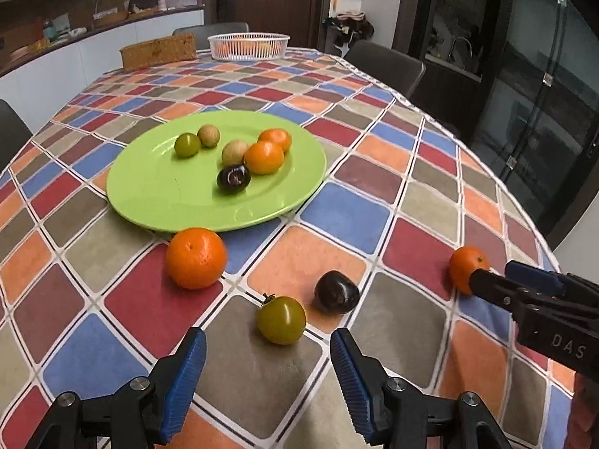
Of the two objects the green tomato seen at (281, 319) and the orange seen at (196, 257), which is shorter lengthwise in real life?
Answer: the green tomato
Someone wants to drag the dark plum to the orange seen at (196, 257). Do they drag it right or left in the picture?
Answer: left
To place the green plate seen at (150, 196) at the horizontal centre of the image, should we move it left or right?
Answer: right
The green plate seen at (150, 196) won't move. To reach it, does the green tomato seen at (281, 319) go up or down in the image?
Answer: up
